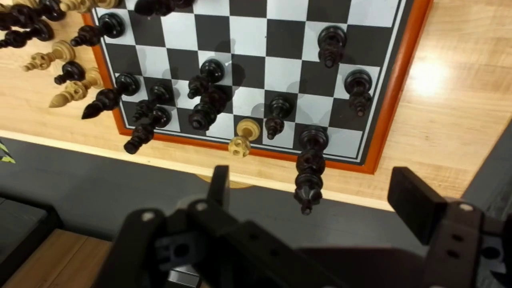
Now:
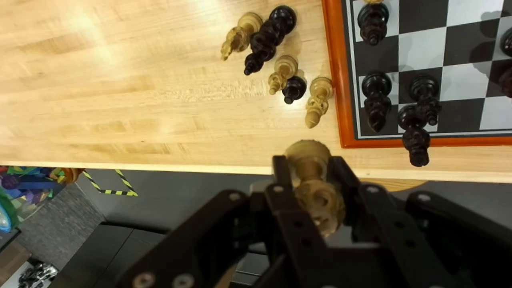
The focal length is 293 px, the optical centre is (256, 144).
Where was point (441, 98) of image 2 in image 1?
[176, 105]
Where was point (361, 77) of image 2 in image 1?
[116, 74]
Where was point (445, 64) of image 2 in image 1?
[172, 77]
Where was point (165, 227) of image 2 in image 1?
[44, 201]
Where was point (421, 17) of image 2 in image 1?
[148, 35]
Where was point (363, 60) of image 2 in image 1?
[116, 60]
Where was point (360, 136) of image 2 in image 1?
[127, 125]
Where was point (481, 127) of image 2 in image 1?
[207, 133]
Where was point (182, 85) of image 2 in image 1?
out of view
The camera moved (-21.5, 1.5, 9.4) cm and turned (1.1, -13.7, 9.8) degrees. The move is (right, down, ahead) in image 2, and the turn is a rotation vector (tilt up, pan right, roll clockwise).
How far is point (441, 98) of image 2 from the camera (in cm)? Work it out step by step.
Match in image 1: (176, 105)
Lens distortion: small
Without the rotation = (176, 105) rotated by (-1.1, 13.7, -9.8) degrees = (243, 120)
Shift in x = 243 - 441 = -198 px
Pixels from centre = 243 - 256 = -13 px
Depth = (focal length * move right - pixels from centre * move ahead) / shift = (293 * (-21.5) - (-13) * 9.4) / (-198) = (-6299.5 - (-122.2)) / (-198) = -6177.3 / (-198) = 31.2 cm
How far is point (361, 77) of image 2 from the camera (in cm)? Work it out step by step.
Match in image 1: (116, 74)
Lens distortion: small
Without the rotation = (116, 74) rotated by (-1.1, 13.7, -9.8) degrees = (186, 102)
Shift in x = 186 - 361 = -175 px
Pixels from centre = 186 - 256 = -70 px
Depth = (focal length * move right - pixels from centre * move ahead) / shift = (293 * (-21.5) - (-70) * 9.4) / (-175) = (-6299.5 - (-658)) / (-175) = -5641.5 / (-175) = 32.2 cm
